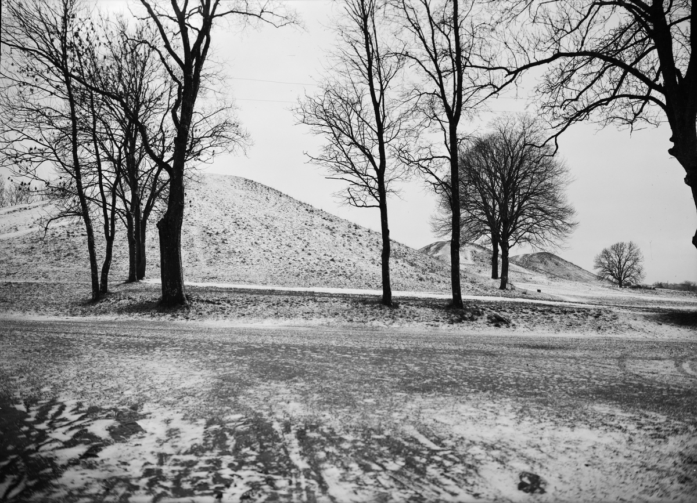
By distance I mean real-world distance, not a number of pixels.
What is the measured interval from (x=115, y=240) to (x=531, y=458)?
3342cm

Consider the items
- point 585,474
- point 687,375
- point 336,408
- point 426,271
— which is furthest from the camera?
point 426,271

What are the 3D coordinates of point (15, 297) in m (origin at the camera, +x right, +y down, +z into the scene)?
(-13.07, 1.80, 14.16)

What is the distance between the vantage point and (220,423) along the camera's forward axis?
312cm

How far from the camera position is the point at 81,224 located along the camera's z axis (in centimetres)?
3158

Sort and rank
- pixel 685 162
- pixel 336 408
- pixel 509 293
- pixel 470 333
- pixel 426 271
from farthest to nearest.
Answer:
1. pixel 426 271
2. pixel 509 293
3. pixel 470 333
4. pixel 685 162
5. pixel 336 408

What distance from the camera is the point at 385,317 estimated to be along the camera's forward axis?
461 inches

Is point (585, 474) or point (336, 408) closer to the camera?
point (585, 474)

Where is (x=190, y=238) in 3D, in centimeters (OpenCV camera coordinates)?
(-1290, -109, 2942)

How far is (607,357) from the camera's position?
661cm

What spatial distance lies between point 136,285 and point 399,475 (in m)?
18.4

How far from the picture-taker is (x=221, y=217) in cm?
3419

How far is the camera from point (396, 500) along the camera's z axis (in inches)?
83.9

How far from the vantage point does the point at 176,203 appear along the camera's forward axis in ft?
39.7

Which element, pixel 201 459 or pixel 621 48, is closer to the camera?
pixel 201 459

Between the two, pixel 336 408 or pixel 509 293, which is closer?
pixel 336 408

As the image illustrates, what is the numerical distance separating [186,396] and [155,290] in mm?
12947

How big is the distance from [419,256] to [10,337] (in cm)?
2814

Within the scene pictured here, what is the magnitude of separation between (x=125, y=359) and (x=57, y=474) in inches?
132

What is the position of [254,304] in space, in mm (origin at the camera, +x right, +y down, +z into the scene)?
(-3237, 1824, 12461)

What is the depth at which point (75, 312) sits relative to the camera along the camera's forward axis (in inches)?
481

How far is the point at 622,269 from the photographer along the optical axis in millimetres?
60312

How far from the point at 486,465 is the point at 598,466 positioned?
787 millimetres
